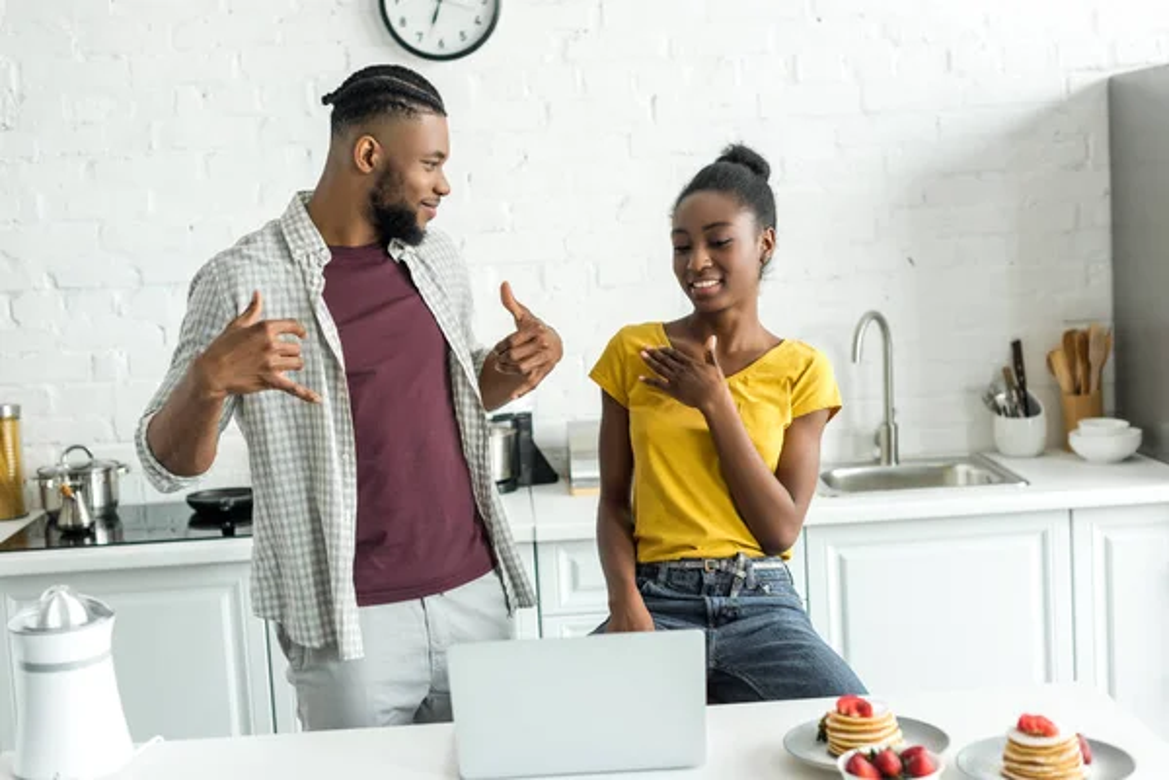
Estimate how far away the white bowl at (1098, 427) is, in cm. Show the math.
Edges: (1076, 425), (1130, 426)
True span parallel to the image plane ≈ 13.1 cm
Apparent span = √((1130 − 1076)² + (426 − 425)²) = 54 px
Focal length ≈ 1520 px
Distance from the camera = focal length × true span / apparent span = 1520 × 13.1 / 54 = 368.7 cm
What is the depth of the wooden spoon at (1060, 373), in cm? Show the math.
Edges: (1056, 345), (1070, 394)
True span parallel to the image plane ≈ 12.8 cm
Apparent span = √((1070 − 1056)² + (394 − 345)²) = 51 px
Distance from the camera = focal length × true span / apparent span = 1520 × 12.8 / 51 = 381.5 cm
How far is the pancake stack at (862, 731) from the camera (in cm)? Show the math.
Edges: (824, 732), (895, 715)
True span parallel to the image plane ≈ 8.9 cm
Apparent span = √((895 − 824)² + (732 − 715)²) = 73 px
Distance from the camera = focal length × true span / apparent span = 1520 × 8.9 / 73 = 185.3 cm
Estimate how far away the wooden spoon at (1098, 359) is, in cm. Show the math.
Edges: (1093, 323), (1093, 394)
True span parallel to the image plane ≈ 17.7 cm
Apparent span = 394 − 323 = 71 px
Distance from the camera = focal length × true span / apparent span = 1520 × 17.7 / 71 = 378.9 cm
